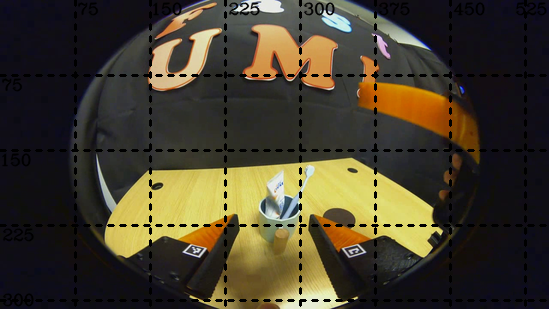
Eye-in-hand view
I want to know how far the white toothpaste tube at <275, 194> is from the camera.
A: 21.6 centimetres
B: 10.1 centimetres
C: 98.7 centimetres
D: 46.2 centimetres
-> A
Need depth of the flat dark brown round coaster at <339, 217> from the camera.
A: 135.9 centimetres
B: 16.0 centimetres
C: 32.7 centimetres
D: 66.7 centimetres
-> C
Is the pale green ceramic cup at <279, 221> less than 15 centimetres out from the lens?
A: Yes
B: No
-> B
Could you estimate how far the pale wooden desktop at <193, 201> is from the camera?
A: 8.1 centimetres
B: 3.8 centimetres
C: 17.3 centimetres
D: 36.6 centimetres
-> D
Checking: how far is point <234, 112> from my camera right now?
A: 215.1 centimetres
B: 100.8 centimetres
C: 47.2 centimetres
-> C
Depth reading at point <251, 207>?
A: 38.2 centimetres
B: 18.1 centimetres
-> A
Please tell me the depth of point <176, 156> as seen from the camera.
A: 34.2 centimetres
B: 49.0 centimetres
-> B
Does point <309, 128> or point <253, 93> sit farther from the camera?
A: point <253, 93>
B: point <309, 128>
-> B
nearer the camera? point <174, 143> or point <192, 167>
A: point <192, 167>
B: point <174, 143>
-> B
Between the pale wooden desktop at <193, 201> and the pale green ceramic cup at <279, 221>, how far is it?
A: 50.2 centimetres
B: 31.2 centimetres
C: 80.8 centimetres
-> B
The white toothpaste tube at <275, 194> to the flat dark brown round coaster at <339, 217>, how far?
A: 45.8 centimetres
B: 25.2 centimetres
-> B
